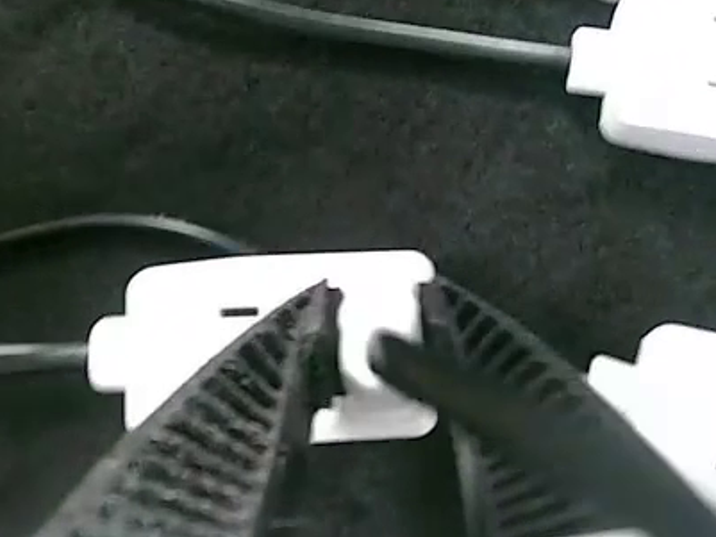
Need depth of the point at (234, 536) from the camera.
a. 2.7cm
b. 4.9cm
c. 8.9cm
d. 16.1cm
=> c
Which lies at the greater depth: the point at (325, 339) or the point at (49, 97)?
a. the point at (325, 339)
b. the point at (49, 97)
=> b
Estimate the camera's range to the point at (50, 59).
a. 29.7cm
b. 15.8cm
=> b
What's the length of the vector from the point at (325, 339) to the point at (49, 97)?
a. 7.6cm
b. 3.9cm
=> a
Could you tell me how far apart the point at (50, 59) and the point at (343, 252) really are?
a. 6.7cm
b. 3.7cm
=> a
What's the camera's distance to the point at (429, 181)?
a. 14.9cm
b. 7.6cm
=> a
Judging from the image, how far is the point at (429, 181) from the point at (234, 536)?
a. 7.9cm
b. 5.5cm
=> a
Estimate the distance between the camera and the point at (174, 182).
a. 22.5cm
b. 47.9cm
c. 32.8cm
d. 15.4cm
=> d
